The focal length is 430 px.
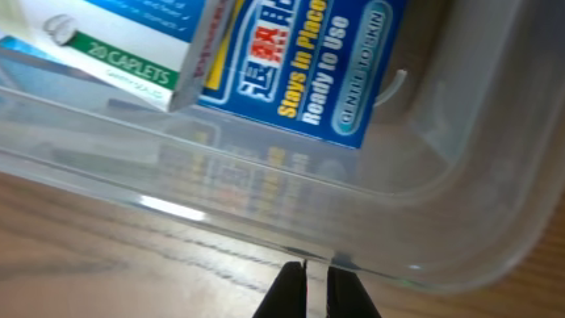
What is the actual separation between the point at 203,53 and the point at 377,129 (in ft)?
0.265

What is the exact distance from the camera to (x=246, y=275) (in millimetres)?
200

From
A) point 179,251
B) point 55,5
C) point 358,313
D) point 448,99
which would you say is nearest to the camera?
point 358,313

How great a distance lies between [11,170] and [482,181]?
20.6 cm

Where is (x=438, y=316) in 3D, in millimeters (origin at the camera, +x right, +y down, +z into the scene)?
(71, 72, 192)

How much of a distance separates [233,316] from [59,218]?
0.092 m

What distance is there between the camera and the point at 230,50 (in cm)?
12.9

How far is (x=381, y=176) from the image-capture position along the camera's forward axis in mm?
175

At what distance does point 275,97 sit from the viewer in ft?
0.433

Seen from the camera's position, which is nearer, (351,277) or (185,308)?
(351,277)

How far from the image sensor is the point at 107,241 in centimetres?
20.5

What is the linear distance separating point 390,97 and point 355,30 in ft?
0.161

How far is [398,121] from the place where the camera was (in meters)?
0.168

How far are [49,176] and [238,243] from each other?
0.089 m

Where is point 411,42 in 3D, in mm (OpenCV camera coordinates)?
(50, -45, 159)

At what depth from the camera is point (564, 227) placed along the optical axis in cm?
17.4

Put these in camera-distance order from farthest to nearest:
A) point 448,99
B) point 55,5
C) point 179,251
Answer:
1. point 179,251
2. point 448,99
3. point 55,5

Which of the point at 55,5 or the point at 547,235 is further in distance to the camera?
the point at 547,235

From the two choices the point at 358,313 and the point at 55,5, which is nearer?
the point at 358,313

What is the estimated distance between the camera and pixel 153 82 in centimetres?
11.3

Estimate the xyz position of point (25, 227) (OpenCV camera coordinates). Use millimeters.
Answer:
(-119, 32, 209)

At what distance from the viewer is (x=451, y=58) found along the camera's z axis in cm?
15.8
